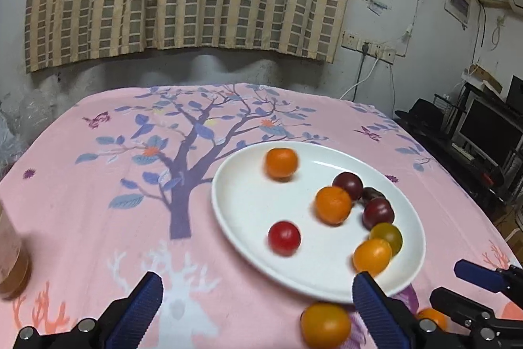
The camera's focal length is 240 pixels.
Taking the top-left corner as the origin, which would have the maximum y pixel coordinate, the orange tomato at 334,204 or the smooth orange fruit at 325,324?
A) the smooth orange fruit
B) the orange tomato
A
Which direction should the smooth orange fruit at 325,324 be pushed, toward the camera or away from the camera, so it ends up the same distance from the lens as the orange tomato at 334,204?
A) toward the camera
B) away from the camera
B
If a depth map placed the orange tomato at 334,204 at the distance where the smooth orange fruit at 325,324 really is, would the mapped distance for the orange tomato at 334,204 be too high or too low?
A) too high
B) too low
B
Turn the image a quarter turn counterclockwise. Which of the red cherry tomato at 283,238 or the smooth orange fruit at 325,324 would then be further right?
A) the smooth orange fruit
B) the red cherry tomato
A
